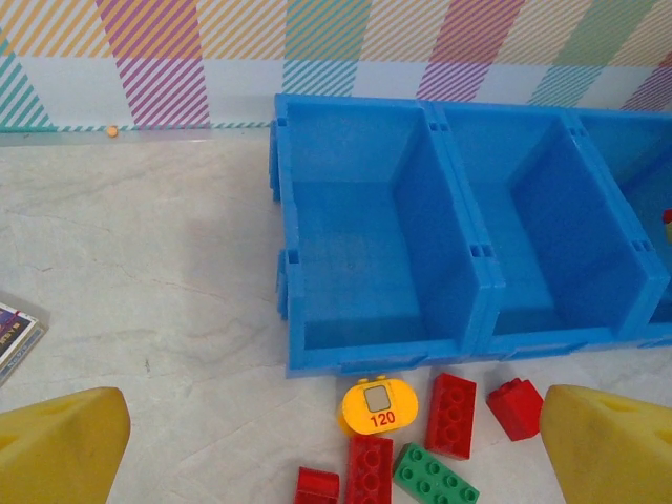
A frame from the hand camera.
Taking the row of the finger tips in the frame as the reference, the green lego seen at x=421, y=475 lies below it.
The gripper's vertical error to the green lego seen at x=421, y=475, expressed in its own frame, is 0.226 m down.
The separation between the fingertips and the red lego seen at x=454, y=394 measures 0.300 m.
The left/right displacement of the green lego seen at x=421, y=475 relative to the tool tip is 0.072 m to the right.
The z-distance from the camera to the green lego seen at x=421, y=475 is 0.322 m.
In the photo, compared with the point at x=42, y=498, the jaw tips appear higher.
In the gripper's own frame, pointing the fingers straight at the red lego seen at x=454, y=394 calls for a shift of 0.108 m to the right and 0.195 m down.
